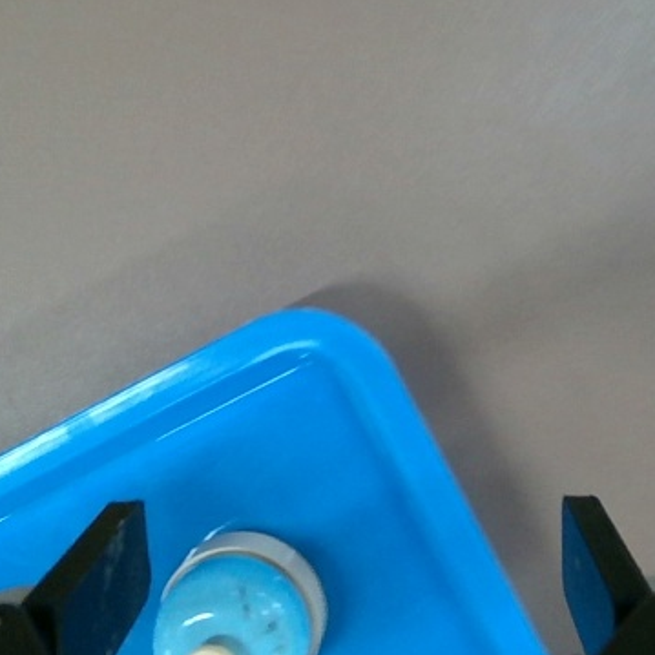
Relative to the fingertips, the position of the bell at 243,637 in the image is lower.
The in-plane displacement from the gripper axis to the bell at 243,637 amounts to 4.5 centimetres to the left and 8.8 centimetres down.
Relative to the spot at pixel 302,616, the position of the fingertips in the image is higher.
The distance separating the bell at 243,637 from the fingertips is 12.7 centimetres.
